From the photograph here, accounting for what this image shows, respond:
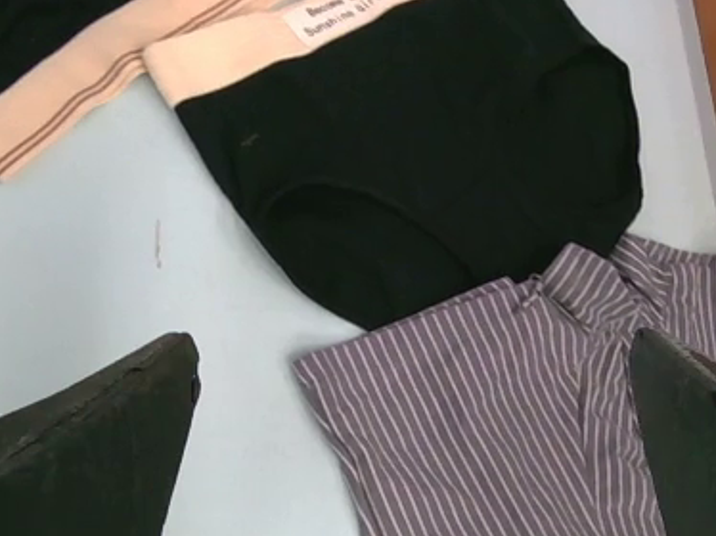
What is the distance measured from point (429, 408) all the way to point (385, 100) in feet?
0.586

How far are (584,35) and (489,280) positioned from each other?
0.631 ft

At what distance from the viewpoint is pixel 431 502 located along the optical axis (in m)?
0.374

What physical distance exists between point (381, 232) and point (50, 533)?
319 millimetres

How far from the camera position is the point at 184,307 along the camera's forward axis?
379mm

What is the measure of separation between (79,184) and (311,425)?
0.551 feet

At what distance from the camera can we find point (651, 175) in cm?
47.5

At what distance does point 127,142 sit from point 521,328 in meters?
0.229

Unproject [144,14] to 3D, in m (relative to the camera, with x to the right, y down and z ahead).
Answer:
(-0.116, -0.138, 0.415)

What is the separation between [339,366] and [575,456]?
0.453 ft

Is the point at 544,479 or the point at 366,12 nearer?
the point at 544,479

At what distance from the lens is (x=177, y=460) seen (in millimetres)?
142

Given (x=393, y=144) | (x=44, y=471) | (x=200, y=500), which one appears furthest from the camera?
(x=393, y=144)

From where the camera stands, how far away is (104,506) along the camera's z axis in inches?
4.33

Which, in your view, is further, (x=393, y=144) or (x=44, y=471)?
(x=393, y=144)

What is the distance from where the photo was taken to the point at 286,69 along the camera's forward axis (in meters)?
0.428

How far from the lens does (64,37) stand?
1.318 feet

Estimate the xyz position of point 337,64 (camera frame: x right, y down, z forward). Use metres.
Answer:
(-0.011, -0.119, 0.438)

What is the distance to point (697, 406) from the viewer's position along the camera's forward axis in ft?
0.365

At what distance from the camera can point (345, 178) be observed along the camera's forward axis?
16.05 inches

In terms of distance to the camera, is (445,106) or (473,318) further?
(445,106)

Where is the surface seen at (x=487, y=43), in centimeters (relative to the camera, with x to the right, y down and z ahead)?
(8.2, -14.1, 46.3)

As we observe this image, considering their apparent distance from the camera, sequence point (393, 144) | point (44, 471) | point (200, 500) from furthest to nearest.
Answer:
point (393, 144) → point (200, 500) → point (44, 471)
